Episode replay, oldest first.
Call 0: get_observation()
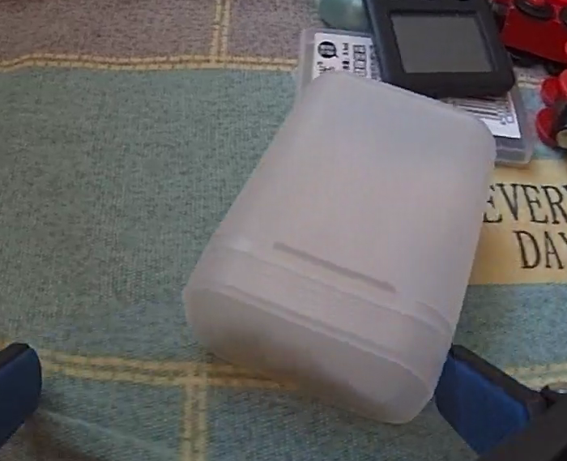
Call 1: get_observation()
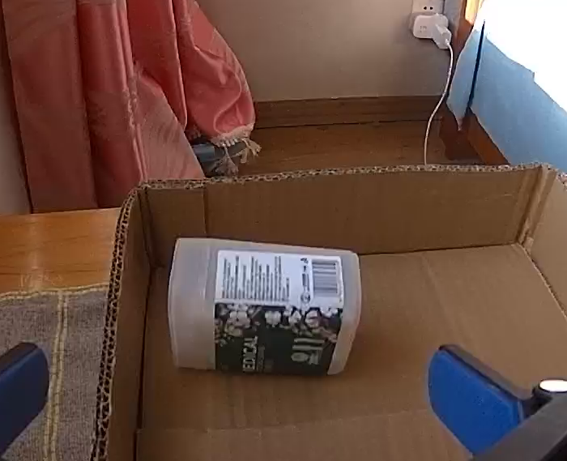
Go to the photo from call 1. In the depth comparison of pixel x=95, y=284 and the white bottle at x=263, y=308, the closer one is the white bottle at x=263, y=308.
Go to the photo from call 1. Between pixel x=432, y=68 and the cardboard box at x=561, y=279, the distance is 1282mm.
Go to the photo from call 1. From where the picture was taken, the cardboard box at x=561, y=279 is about 337mm away.
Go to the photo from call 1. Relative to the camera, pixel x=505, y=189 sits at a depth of 352mm.
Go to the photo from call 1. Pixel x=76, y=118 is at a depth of 799mm.
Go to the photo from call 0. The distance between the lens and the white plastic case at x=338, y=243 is 135mm.
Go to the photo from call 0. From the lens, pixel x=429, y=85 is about 203mm away.
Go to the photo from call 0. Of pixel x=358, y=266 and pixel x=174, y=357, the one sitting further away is pixel x=174, y=357.
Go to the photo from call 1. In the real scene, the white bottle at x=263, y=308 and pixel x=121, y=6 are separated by 647mm, point to point.
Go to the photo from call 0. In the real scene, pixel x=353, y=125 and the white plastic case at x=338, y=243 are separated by 38mm, point to point.
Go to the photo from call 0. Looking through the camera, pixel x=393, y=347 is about 124mm away.
